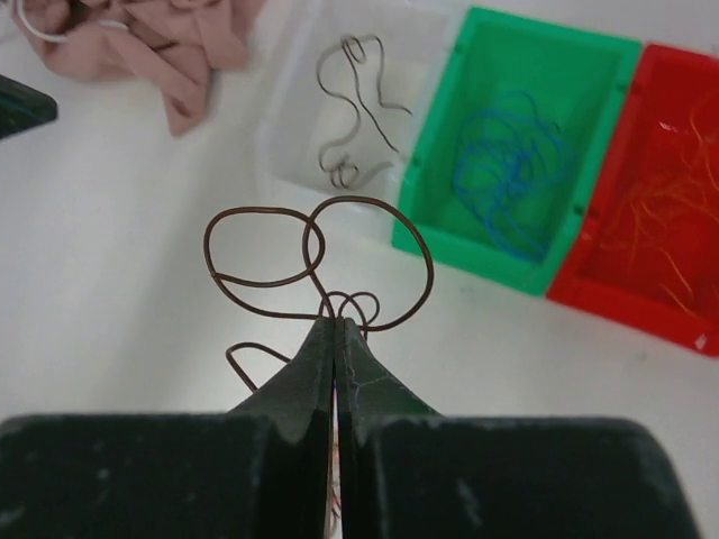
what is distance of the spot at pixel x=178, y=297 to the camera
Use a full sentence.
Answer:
As far as I can tell, the spot at pixel x=178, y=297 is 44.7 cm from the camera.
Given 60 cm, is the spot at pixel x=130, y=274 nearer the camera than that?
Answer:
Yep
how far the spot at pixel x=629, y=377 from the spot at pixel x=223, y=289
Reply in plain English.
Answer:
Straight-line distance, the spot at pixel x=629, y=377 to the spot at pixel x=223, y=289: 34.1 cm.
